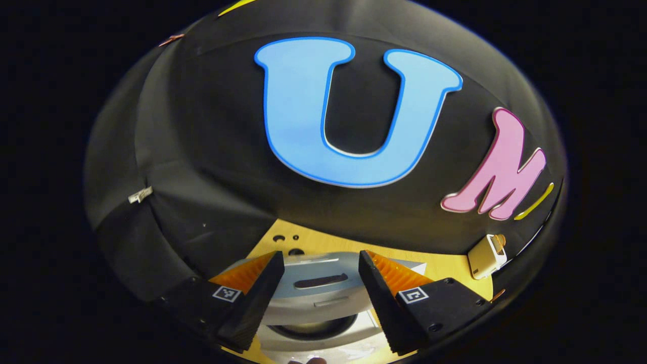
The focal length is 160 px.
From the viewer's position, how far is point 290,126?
26.1 centimetres

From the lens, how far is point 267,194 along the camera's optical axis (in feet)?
1.409

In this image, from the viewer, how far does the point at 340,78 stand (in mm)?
189

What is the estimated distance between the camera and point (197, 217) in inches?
18.69

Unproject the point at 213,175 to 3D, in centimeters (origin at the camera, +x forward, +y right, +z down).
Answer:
(41.9, -34.2, -3.7)

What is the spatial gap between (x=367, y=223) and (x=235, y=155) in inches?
15.61

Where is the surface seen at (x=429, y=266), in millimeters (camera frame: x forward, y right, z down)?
(481, 433, 370)

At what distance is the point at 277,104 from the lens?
0.237m

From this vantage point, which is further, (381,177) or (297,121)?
(381,177)

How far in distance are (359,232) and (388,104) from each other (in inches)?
16.56

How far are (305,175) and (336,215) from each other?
172 mm

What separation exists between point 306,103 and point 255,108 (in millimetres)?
102

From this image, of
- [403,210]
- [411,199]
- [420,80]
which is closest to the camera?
[420,80]

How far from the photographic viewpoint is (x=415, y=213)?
0.343 metres

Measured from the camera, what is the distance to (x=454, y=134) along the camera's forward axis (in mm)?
194

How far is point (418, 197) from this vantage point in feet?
1.001

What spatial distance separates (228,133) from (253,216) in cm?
38.7

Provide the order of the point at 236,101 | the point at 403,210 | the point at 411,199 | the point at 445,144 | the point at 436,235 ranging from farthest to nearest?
the point at 436,235, the point at 403,210, the point at 411,199, the point at 236,101, the point at 445,144

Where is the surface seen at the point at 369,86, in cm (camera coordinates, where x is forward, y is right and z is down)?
(18.8, 6.7, -16.6)

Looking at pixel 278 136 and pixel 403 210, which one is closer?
pixel 278 136

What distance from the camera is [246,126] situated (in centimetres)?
28.0

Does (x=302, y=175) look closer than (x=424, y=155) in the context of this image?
No

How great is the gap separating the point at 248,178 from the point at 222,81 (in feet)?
0.920
